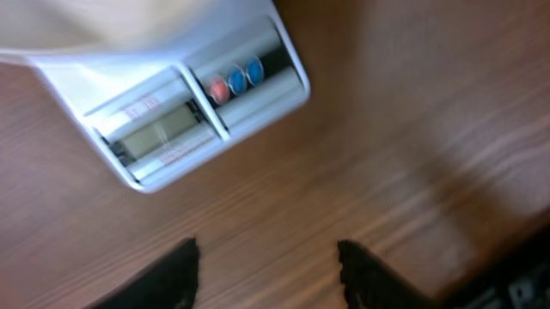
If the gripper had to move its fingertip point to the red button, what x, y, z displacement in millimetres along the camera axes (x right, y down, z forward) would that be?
(-39, -80, 101)

